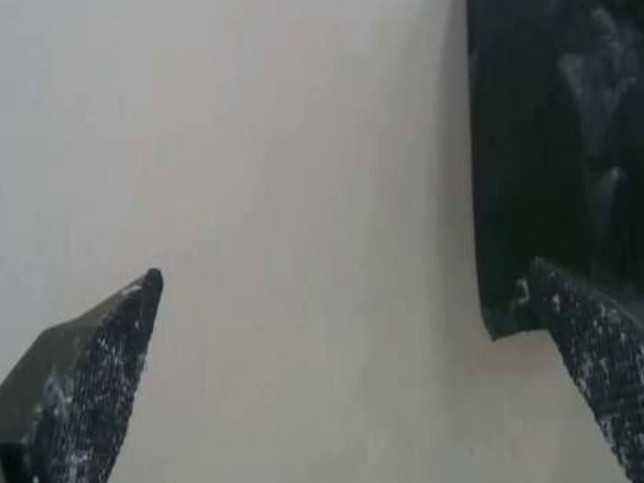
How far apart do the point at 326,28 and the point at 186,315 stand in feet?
0.959

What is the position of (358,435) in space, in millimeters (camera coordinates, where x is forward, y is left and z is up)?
(573, -47, -184)

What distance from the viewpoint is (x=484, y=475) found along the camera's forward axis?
0.586 m

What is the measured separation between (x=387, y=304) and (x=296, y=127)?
0.187 m

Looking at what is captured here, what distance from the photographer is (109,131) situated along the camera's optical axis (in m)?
0.468

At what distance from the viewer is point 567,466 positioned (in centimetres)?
58.4

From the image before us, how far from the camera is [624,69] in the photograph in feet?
1.362

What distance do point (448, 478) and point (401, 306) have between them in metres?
0.196

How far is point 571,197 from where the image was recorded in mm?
434

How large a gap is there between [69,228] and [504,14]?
0.479 meters

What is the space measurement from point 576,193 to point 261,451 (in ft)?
1.399

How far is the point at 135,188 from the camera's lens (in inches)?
19.10

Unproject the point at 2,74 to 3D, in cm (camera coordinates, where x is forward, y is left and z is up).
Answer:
(45.0, 32.9, 12.9)

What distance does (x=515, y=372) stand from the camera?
0.554 metres

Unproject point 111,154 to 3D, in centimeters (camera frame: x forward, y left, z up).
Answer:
(47.4, 22.4, 7.0)

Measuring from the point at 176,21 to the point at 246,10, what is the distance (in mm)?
70

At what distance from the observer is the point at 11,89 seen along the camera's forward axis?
45.4 centimetres

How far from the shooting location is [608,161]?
1.398ft
